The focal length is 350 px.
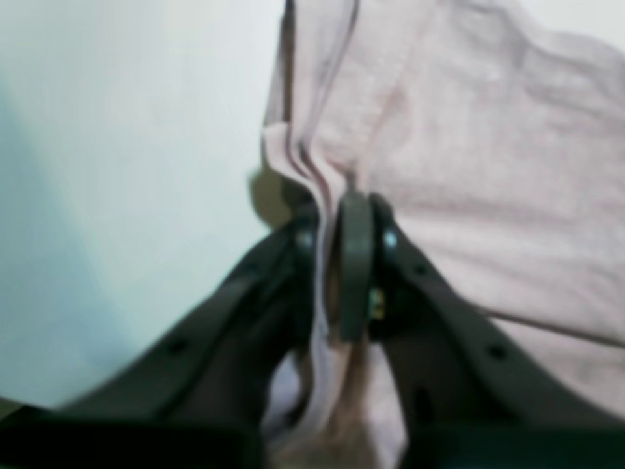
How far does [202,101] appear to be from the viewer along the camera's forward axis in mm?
111

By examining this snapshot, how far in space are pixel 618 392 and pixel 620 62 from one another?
0.394 ft

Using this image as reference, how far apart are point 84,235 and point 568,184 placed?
0.161 metres

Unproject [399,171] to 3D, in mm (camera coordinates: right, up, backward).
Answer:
(28, 20, -112)

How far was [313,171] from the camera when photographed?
4.20 inches

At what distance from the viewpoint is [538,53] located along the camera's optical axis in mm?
106

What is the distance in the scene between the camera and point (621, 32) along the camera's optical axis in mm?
115

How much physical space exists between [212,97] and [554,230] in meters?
0.122

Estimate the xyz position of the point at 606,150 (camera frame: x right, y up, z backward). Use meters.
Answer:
(0.103, 0.029, -0.116)

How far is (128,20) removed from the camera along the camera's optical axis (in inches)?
4.19

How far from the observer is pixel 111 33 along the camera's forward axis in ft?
0.351

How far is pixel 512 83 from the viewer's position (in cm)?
11.0

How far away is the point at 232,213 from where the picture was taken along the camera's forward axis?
116 mm

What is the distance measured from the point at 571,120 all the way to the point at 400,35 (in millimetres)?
65

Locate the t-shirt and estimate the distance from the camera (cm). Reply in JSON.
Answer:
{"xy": [531, 162], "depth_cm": 11.6}
